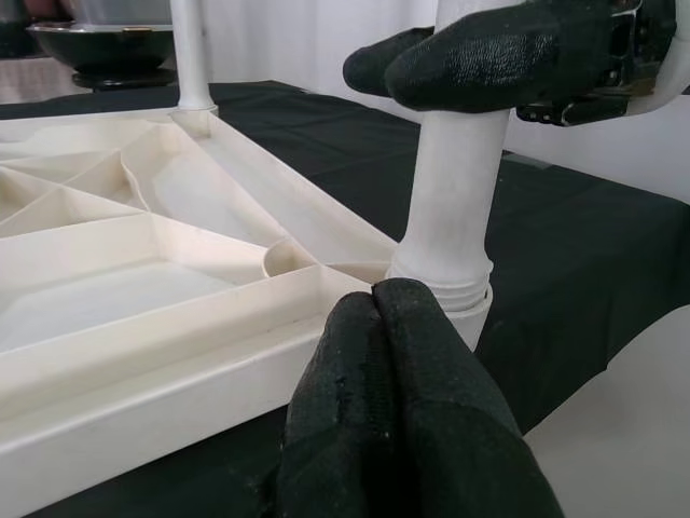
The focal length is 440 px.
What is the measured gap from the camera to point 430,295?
89 millimetres

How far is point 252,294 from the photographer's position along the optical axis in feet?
0.61

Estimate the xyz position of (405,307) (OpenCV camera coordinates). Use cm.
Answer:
(1.0, 0.8, 8.0)

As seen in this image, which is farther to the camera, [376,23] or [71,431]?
[376,23]

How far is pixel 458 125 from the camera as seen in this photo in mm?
155

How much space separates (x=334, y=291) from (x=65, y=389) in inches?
4.23

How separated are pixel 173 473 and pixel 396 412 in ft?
0.43

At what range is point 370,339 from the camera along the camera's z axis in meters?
0.07

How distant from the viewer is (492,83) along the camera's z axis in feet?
0.47

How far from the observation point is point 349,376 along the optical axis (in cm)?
6.5

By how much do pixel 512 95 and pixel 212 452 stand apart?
6.44 inches

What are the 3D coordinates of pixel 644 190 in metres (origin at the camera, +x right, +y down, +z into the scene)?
(0.292, -0.069, 0.440)

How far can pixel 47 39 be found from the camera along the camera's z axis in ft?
3.12

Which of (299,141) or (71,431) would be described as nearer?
(71,431)

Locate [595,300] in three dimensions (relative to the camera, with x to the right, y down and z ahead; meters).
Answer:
(0.173, 0.028, 0.314)

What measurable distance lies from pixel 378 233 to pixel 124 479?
154mm

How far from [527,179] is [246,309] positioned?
363mm

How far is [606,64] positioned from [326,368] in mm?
134

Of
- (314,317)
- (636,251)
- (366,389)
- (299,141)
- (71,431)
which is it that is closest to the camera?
(366,389)

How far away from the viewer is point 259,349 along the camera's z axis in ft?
0.57

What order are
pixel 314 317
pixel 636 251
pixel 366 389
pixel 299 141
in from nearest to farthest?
pixel 366 389, pixel 314 317, pixel 636 251, pixel 299 141

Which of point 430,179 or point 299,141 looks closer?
point 430,179

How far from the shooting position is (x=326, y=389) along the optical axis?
64 millimetres
